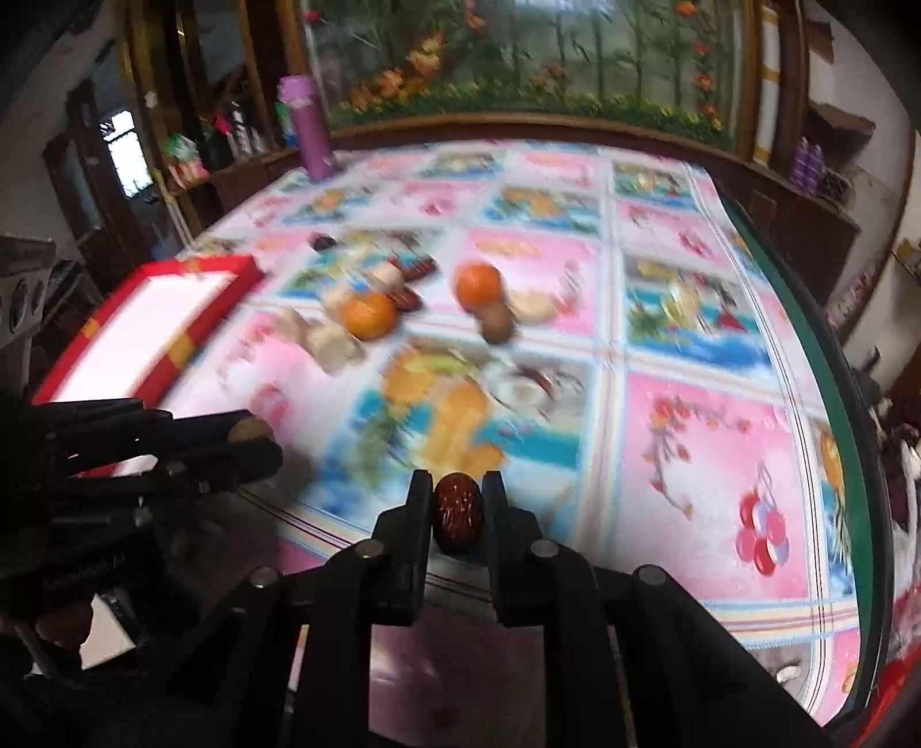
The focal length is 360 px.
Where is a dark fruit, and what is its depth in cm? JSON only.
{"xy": [459, 499], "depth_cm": 10.9}
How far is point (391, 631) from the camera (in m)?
0.114
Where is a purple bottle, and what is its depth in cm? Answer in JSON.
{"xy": [315, 130], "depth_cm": 46.6}
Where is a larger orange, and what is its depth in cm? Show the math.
Position in the image: (478, 281)
Opposite edges: (454, 294), (500, 274)
Apparent span = √((500 − 454)² + (294 − 274)²) = 50 px
Real span ≈ 3.2 cm
Depth = focal length × real span ÷ apparent span = 360 × 3.2 ÷ 50 = 23.0 cm
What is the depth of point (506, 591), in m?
0.070
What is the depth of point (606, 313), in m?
0.224
